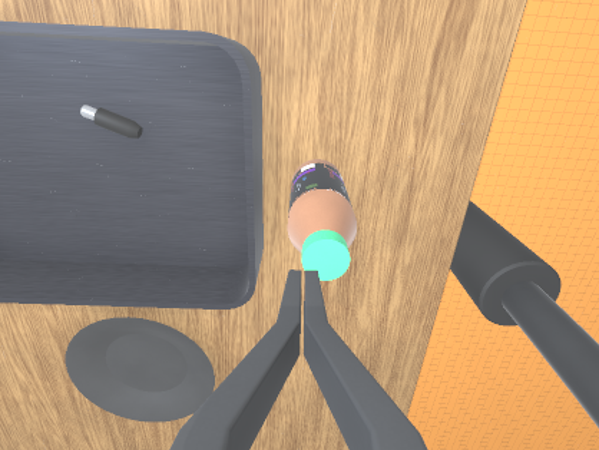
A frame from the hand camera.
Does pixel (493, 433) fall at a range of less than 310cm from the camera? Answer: Yes.
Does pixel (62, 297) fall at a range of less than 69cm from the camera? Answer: Yes.
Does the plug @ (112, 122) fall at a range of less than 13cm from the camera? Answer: No.
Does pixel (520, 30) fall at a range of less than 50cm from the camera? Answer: No.
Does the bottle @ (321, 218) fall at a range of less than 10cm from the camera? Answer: No.
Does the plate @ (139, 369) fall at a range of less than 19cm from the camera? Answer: No.
